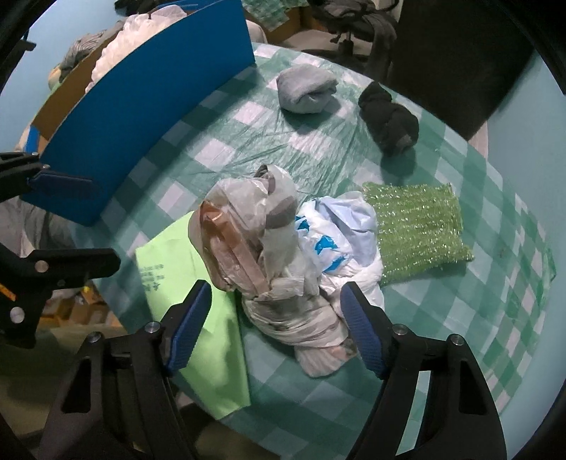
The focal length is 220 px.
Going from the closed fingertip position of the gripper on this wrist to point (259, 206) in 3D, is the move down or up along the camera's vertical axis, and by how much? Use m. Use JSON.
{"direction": "up", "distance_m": 0.046}

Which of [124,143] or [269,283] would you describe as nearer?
[269,283]

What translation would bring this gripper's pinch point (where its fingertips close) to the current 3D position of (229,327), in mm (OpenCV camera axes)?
(-34, 38, 23)

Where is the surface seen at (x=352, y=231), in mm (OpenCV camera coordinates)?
(45, 1, 120)

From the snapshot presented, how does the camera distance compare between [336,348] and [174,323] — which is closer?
[174,323]

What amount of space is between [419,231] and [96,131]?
11.77 inches

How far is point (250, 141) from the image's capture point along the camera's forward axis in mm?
198

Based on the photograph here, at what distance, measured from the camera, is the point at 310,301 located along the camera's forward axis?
4.46 inches

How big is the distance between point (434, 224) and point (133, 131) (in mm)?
299

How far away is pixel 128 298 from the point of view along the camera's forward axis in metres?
0.171

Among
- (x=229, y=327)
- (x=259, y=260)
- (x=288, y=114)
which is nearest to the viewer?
(x=259, y=260)

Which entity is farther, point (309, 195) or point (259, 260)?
point (309, 195)

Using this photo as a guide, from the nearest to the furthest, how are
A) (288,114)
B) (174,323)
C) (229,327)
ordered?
1. (174,323)
2. (229,327)
3. (288,114)

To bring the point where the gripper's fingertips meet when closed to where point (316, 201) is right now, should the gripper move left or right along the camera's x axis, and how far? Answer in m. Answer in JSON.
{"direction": "right", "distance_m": 0.026}

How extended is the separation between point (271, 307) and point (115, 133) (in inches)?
8.47

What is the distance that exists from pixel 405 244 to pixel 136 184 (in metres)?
0.265

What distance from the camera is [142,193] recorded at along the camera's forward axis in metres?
0.199

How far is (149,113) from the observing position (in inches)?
7.10

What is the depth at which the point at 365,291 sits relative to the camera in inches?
4.56

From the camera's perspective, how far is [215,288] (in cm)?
16.2

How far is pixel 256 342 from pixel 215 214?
0.109 metres

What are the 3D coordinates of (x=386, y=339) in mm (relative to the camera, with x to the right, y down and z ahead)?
(42, 40, 65)

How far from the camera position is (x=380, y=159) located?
0.178 meters

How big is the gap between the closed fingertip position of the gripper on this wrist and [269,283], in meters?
0.031

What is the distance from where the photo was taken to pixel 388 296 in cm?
14.9

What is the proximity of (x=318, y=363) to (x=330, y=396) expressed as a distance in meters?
0.052

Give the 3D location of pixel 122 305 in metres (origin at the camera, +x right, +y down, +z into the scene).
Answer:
(-0.149, 0.075, 0.170)
